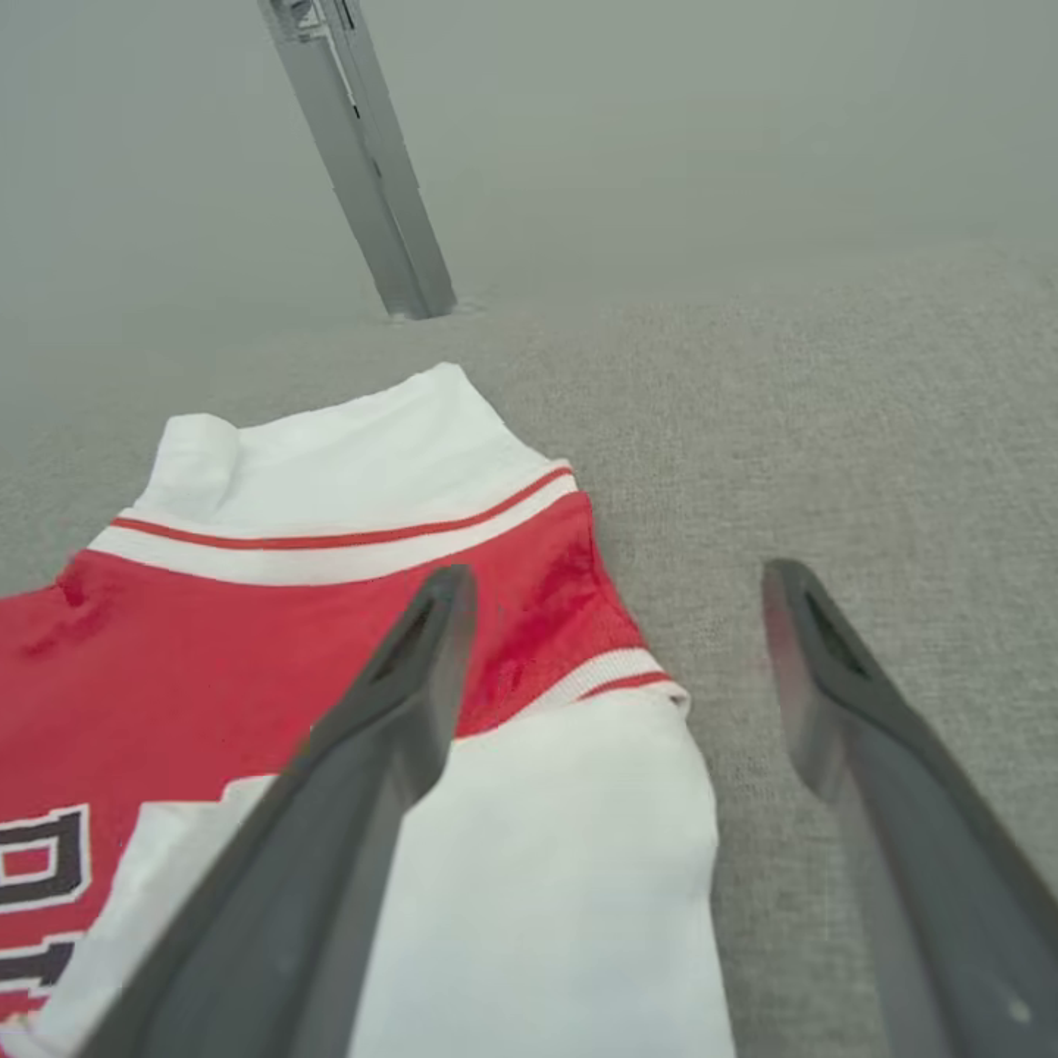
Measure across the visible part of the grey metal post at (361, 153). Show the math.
Actual span ≈ 7.0 cm
Edge pixels: (327, 167), (401, 139)
Span in pixels = √((401 − 327)² + (167 − 139)²) = 79 px
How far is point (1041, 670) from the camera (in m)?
0.165
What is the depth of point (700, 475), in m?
0.233
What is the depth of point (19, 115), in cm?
59.5
